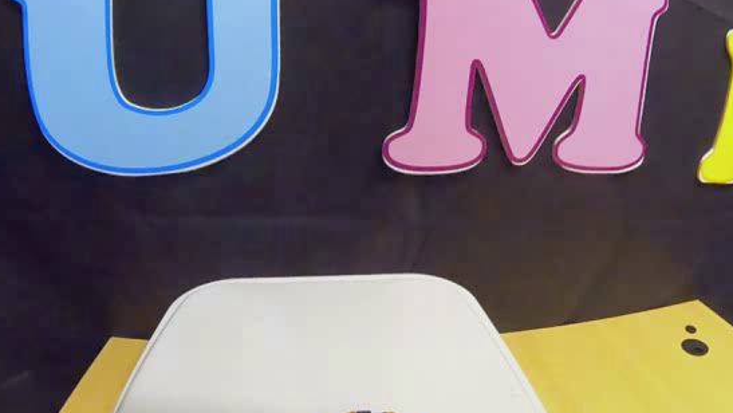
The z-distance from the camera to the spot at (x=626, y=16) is 40.1cm.
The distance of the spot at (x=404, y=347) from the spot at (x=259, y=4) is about 36.5cm.
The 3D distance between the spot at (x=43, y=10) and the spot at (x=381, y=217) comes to 48.9cm.
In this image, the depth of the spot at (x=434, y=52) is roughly 41.5cm.
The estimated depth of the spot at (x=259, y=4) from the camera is 36.7cm.
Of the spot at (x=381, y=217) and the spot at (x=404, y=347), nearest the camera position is the spot at (x=404, y=347).
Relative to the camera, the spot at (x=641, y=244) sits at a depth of 59.9cm.
